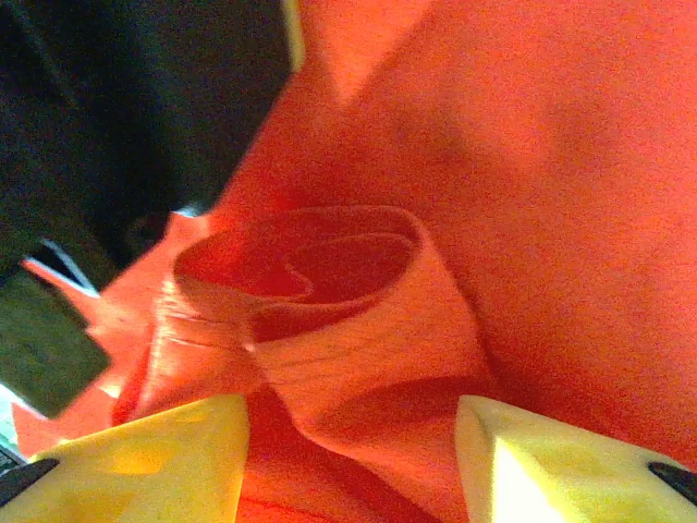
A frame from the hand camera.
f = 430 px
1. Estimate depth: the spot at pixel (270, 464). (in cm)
10.5 centimetres
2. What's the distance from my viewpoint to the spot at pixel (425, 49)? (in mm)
94 millimetres
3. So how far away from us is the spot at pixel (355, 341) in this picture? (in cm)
9.0 centimetres
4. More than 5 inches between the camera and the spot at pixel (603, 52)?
no
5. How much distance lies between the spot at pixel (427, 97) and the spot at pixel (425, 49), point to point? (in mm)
10 millimetres
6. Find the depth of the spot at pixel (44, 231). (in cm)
6.1 centimetres
